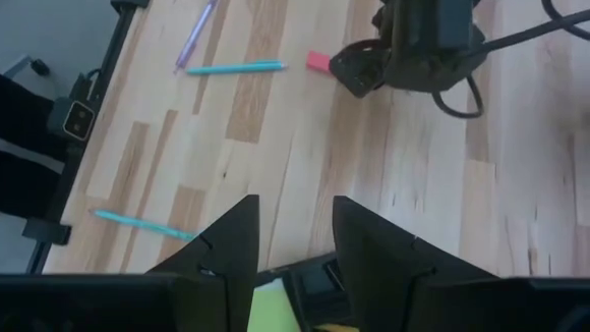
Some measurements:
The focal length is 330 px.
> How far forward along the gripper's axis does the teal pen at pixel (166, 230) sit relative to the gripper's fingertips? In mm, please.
Still 256 millimeters.
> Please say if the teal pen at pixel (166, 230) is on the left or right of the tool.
Left.
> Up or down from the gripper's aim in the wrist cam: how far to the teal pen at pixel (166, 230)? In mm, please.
Estimate: 183 millimeters down.
